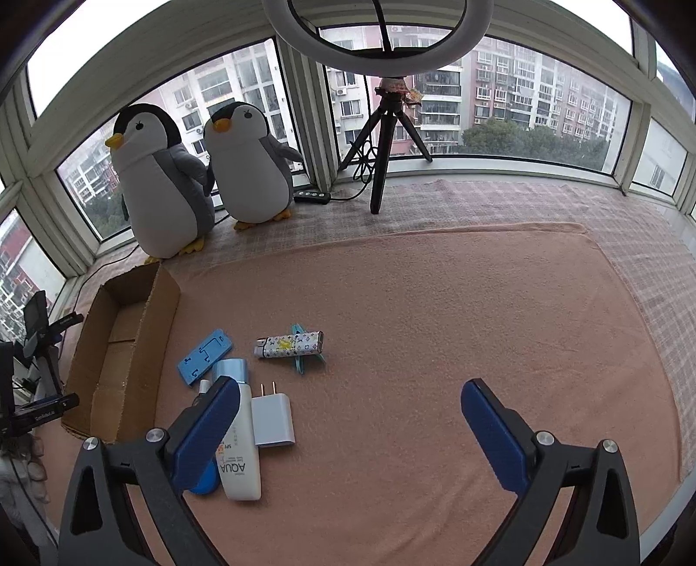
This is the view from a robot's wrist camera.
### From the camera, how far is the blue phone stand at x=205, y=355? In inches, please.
Roughly 11.3 inches

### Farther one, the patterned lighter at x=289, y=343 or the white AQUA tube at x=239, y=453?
The patterned lighter

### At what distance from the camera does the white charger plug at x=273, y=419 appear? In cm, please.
Roughly 22.2 centimetres

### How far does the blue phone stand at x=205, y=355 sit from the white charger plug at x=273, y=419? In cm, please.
Roughly 13.1 centimetres

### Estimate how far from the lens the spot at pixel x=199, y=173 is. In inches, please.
Roughly 14.1 inches

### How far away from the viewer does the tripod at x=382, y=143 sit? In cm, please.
Roughly 35.5 centimetres

